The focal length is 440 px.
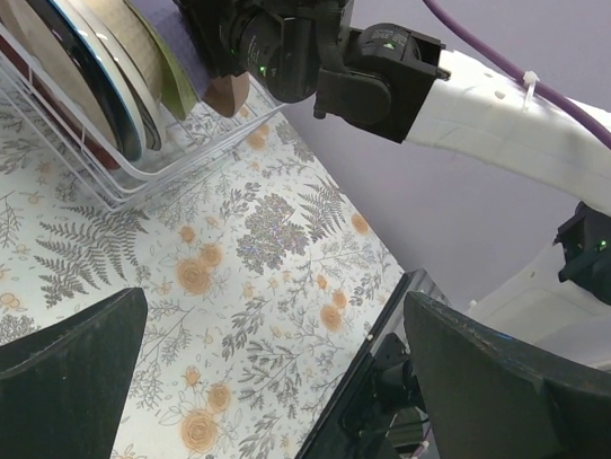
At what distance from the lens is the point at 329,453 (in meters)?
0.528

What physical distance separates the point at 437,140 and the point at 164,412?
0.353m

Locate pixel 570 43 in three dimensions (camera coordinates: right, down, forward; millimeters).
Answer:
(341, -239, 596)

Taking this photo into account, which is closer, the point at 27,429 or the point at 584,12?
the point at 27,429

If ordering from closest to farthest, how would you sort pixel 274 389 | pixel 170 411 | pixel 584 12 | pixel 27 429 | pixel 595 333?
1. pixel 27 429
2. pixel 170 411
3. pixel 274 389
4. pixel 584 12
5. pixel 595 333

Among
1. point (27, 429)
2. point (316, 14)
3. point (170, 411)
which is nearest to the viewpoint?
point (27, 429)

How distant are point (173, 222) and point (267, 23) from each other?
0.924 ft

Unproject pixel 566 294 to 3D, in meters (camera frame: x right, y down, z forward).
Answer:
(0.227, 0.057, 0.395)

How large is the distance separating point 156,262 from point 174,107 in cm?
17.2

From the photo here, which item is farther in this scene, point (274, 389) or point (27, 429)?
point (274, 389)

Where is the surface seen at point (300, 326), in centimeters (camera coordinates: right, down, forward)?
(-0.7, 13.1, 59.5)

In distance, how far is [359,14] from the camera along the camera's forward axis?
2.304 ft

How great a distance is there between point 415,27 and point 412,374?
0.497 meters

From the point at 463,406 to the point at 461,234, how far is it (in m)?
0.724

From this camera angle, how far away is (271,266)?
1.996 feet

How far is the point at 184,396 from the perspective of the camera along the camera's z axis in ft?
1.456

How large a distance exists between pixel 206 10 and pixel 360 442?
20.44 inches

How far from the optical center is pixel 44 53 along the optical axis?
36.1cm

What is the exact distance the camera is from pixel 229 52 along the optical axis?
0.382m

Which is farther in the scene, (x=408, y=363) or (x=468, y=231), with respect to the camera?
(x=468, y=231)

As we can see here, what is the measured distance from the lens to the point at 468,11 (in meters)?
0.635

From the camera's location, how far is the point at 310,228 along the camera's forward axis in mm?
702

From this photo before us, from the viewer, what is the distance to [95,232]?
46.1cm
